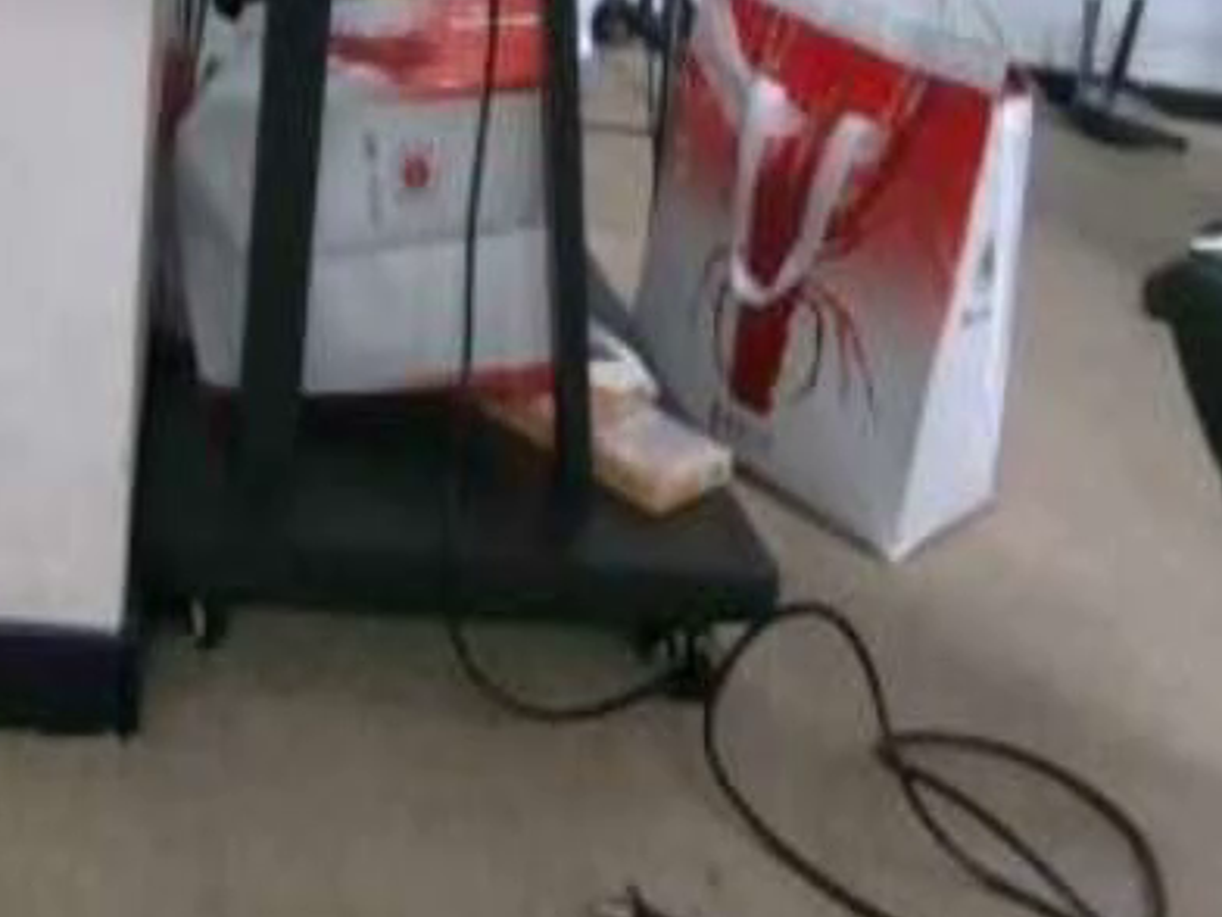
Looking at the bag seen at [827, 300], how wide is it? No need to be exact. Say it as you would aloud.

Thirty centimetres

